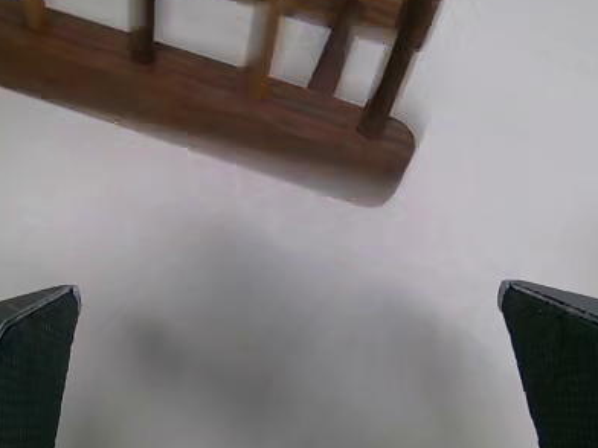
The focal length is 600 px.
Operator: Is the point at (363,2) or the point at (185,424) the nearer one? Format: JSON
Robot: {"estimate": "point at (185,424)"}
Operator: Please tell me the depth of the point at (258,326) as seen from the camera. I need it in millimetres. Format: JSON
Robot: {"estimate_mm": 149}
Operator: What is the Euclidean distance between the point at (218,400) and the point at (185,424)? I need it in millimetres. Format: JSON
Robot: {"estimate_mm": 10}
Operator: Range to the point at (540,404)? I need it in millimetres. Format: JSON
Robot: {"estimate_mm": 91}
Operator: From this vantage point, how far off is the point at (106,253)? I need it in millimetres. Format: JSON
Robot: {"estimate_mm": 154}
Operator: The point at (540,409) nearer to the lens than the point at (218,400)? Format: JSON
Robot: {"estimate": true}
Operator: Not the pixel distance, the real one: how far is the point at (540,409) from the point at (106,253)? I need it in millimetres. Format: JSON
Robot: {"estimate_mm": 109}
Operator: Based on this photo, what's the distance between the point at (540,404) and the point at (258,326)? I need it in millimetres. Format: JSON
Robot: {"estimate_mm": 73}
